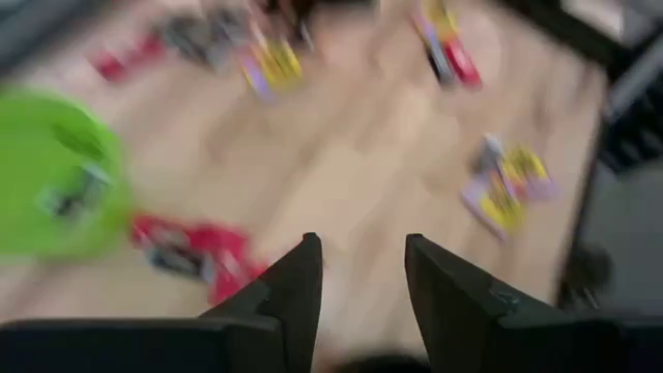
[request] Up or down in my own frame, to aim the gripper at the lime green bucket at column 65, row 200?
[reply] Down.
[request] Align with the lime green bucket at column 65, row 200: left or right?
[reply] Left.
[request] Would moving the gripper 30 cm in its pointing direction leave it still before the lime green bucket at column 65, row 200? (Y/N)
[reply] N.
